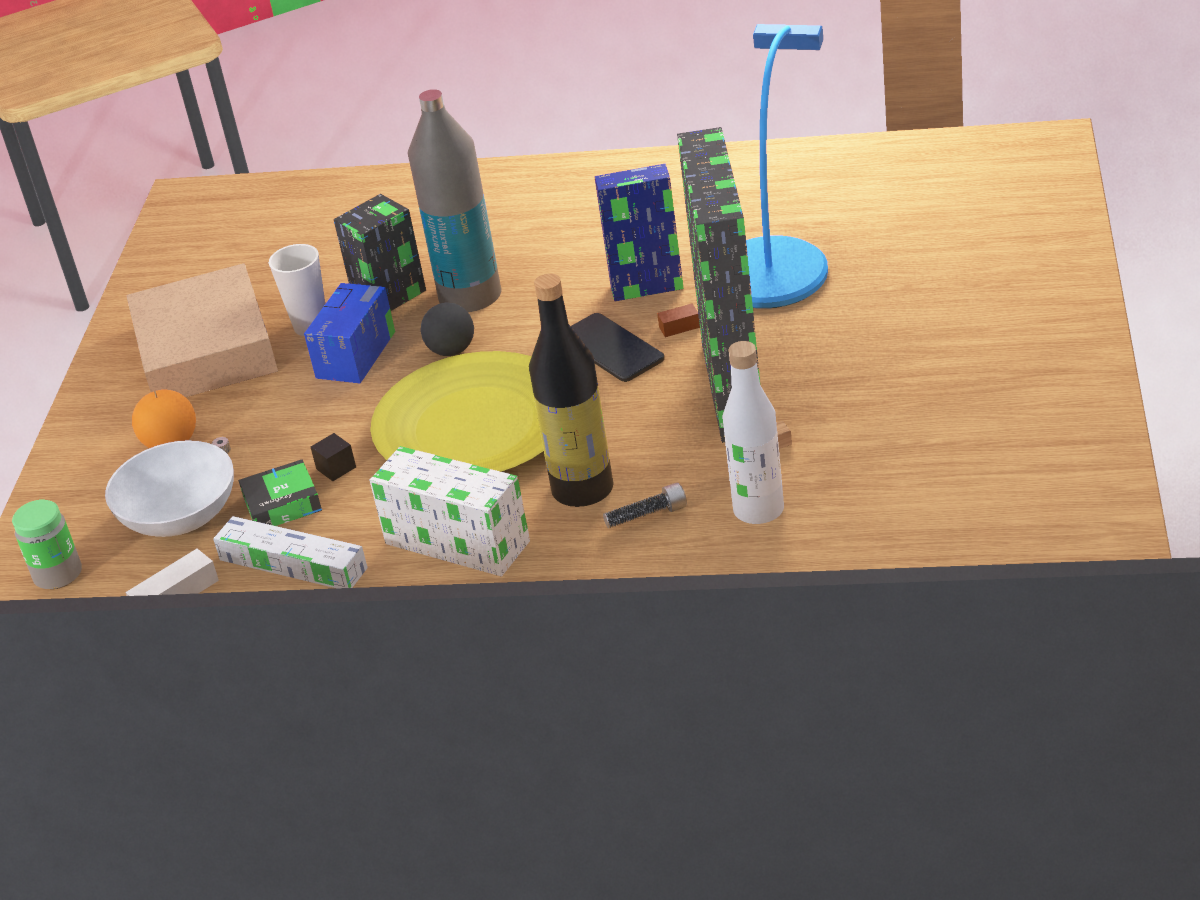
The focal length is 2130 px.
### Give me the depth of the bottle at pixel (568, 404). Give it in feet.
8.0 ft

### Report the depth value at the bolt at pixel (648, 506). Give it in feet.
8.2 ft

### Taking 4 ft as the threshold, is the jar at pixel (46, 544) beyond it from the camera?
yes

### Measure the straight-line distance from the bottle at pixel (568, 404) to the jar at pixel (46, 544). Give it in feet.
2.1 ft

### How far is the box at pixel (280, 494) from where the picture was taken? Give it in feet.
8.5 ft

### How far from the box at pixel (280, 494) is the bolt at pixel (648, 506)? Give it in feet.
1.5 ft

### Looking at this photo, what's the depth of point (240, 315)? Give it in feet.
9.4 ft

